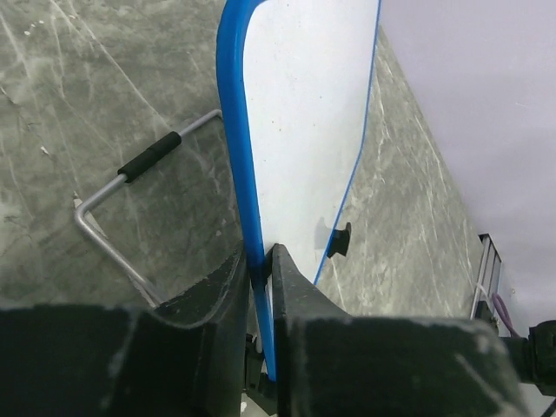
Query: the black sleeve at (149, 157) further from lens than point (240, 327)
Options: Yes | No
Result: Yes
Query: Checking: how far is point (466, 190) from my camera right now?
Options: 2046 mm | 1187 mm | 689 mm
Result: 689 mm
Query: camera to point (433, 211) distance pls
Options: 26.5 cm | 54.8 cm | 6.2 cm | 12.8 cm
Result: 54.8 cm
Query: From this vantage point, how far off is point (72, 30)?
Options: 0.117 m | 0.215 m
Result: 0.215 m
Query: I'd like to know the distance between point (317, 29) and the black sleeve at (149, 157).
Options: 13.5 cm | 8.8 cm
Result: 13.5 cm
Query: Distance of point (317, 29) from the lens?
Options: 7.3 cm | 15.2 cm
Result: 15.2 cm
